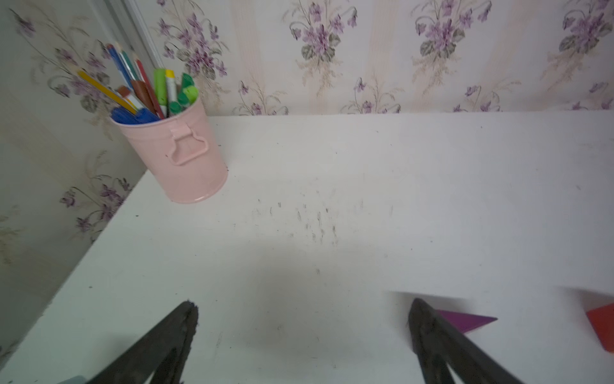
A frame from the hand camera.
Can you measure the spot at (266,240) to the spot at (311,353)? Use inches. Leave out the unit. 4.5
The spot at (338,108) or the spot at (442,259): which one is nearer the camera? spot at (442,259)
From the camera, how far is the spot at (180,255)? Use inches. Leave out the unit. 9.7
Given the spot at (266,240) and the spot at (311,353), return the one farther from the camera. spot at (266,240)
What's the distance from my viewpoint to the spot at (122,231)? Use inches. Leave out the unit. 10.6
